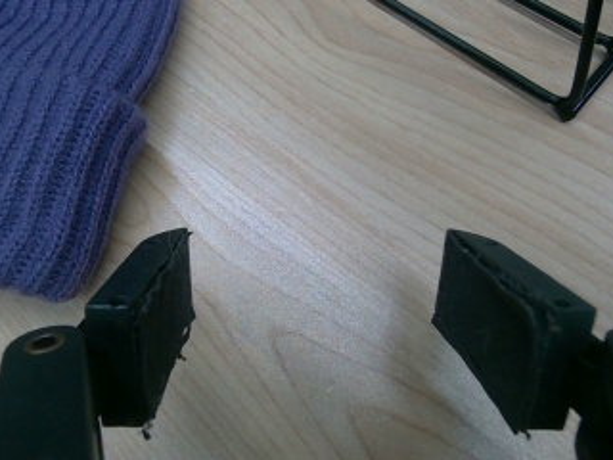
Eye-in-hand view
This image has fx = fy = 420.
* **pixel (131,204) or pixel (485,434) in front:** pixel (485,434)
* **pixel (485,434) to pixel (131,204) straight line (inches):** 4.7
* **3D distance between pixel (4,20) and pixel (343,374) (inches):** 6.7
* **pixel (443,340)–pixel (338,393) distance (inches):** 1.3
